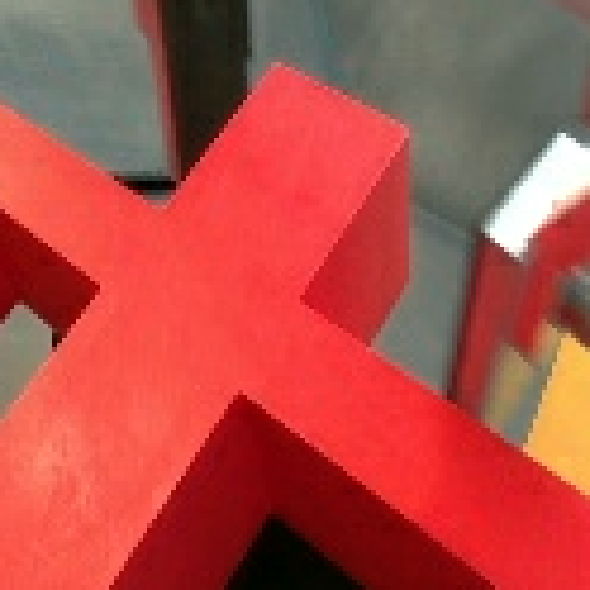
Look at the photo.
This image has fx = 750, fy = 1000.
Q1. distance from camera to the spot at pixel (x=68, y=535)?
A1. 10.3 centimeters.

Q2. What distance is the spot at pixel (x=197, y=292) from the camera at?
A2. 12.0 centimeters.

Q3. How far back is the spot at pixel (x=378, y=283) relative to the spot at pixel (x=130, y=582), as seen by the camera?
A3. 4.0 centimeters.

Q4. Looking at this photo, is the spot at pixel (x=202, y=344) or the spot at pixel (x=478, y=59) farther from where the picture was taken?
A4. The spot at pixel (x=478, y=59).

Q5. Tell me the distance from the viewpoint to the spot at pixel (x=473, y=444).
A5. 10.0 centimeters.

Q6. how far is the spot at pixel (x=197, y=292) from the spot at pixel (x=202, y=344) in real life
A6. 0.8 centimeters.

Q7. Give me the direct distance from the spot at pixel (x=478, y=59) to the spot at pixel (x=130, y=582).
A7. 50.1 centimeters.

